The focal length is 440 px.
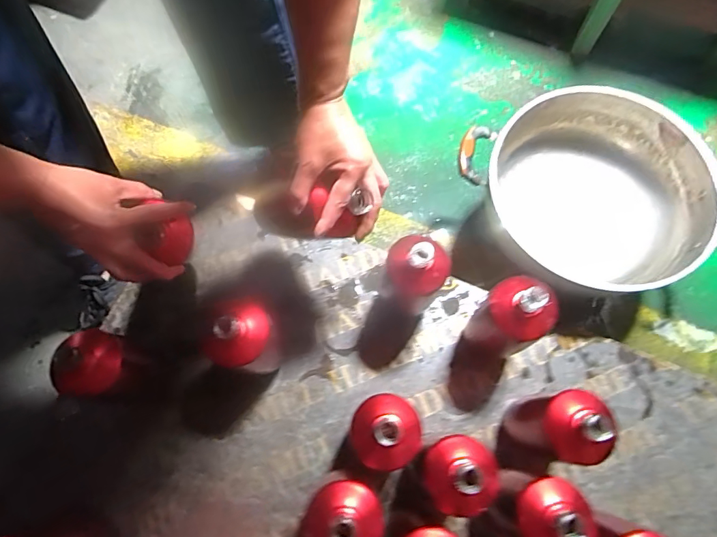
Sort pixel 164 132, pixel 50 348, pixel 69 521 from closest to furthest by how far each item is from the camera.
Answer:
1. pixel 69 521
2. pixel 50 348
3. pixel 164 132

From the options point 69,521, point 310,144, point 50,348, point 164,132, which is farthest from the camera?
point 164,132

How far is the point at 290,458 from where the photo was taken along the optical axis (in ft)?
2.028

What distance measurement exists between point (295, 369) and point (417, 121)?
58.3 cm

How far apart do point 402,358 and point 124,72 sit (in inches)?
33.96

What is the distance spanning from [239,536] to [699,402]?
2.257ft

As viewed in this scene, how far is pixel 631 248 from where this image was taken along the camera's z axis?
74.4cm

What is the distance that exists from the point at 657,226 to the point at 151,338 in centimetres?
83.3

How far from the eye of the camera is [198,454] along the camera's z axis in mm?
620

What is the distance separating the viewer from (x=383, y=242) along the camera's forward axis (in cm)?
84.9

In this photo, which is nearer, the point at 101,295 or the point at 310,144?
the point at 310,144

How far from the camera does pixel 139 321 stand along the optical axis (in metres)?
0.675

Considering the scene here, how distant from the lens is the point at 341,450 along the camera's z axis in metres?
0.621

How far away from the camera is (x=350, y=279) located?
71.7 centimetres

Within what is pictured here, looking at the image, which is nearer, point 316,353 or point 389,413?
point 389,413

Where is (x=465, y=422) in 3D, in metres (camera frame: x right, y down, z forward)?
(0.155, 0.222, 0.631)

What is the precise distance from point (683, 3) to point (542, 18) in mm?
402

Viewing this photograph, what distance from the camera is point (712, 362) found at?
0.769m

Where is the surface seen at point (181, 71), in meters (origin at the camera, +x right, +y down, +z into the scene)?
(-0.386, -0.429, 0.951)

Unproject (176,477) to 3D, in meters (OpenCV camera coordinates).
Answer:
(-0.253, 0.291, 0.608)

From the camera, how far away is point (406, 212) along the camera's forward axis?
86.7cm

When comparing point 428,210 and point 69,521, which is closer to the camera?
point 69,521

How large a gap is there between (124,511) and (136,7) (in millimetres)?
1037
